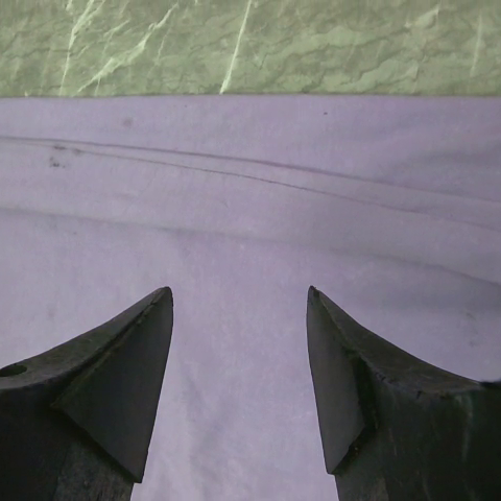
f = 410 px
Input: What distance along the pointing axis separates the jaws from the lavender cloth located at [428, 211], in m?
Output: Approx. 0.073 metres
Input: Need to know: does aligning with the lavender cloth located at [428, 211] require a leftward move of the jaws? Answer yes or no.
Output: No
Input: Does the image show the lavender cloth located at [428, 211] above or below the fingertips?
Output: Above
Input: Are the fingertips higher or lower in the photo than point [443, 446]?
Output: Higher
